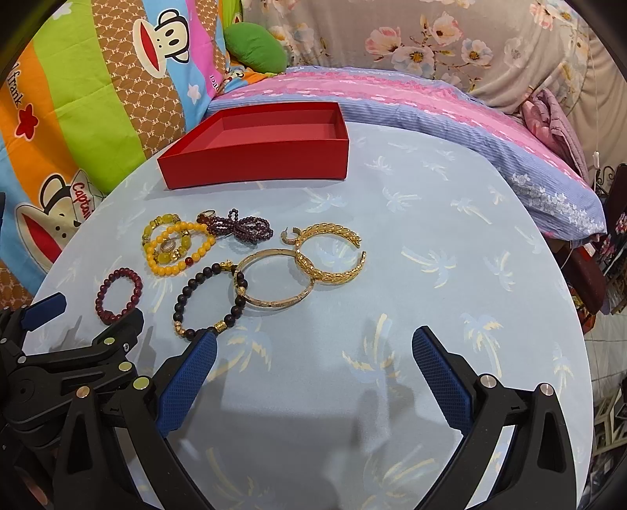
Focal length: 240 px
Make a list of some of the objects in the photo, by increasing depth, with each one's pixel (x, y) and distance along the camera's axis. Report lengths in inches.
black bead bracelet: [229, 320]; 6.1 in
thin gold bangle: [247, 261]; 7.5 in
yellow bead bracelet: [167, 251]; 8.1 in
red box: [296, 140]; 9.2 in
pink cloth: [446, 101]; 25.1 in

